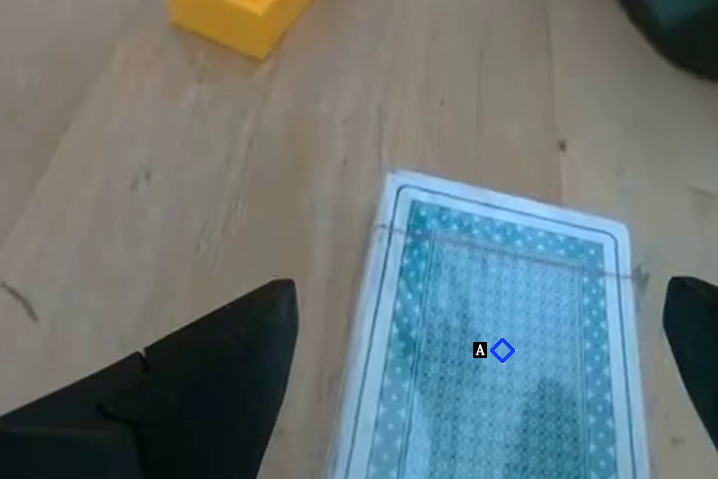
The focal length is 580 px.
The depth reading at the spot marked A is 0.143 m.
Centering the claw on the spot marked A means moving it 0.009 m right and 0.029 m down.
